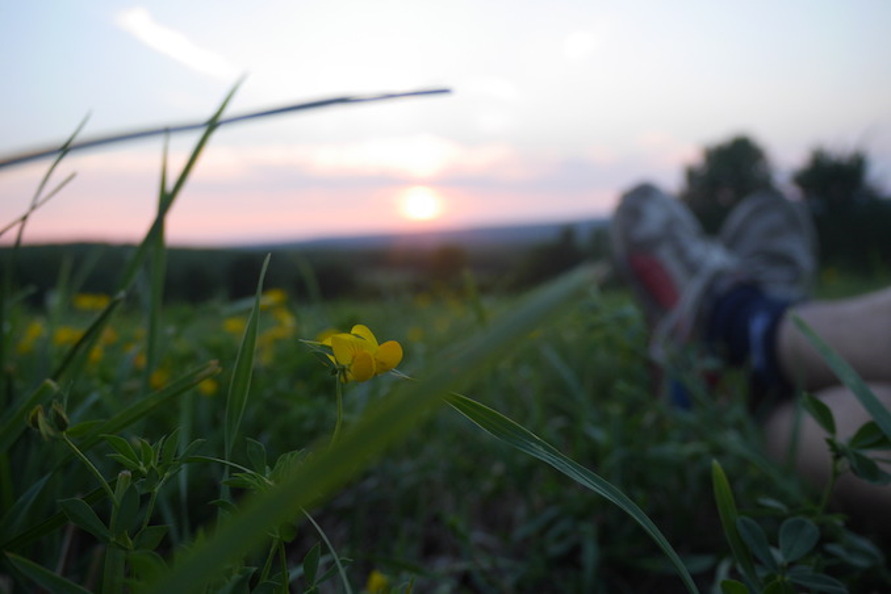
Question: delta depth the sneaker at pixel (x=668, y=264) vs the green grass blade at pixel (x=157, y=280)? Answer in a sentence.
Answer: Relative to the camera, the sneaker at pixel (x=668, y=264) is deeper than the green grass blade at pixel (x=157, y=280) by 60.5 cm.

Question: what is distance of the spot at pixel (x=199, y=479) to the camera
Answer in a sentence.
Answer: The spot at pixel (x=199, y=479) has a depth from the camera of 50.7 cm.

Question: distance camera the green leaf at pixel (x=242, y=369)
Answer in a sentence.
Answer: From where the picture was taken, the green leaf at pixel (x=242, y=369) is about 35.2 cm away.

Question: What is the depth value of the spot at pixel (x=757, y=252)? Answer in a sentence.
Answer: The distance from the camera to the spot at pixel (x=757, y=252) is 118.6 cm.

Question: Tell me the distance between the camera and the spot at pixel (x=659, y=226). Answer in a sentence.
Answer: The distance from the camera to the spot at pixel (x=659, y=226) is 110.5 cm.

